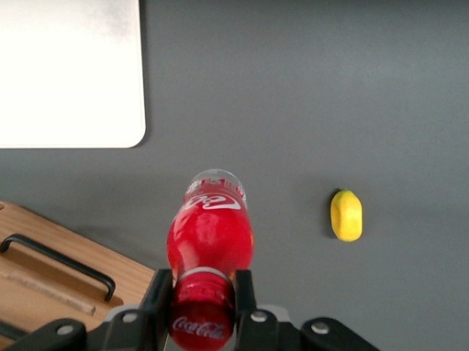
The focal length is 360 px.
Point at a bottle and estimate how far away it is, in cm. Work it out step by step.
Pixel: (209, 234)
Opposite edges: (169, 262), (251, 262)
Apparent span = 251 - 169 = 82 px
Physical span ≈ 4.3 cm
Distance = focal length × physical span / apparent span = 360 × 4.3 / 82 = 18.9 cm
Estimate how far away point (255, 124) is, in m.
0.57
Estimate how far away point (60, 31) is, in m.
0.54
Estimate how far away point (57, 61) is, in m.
0.55
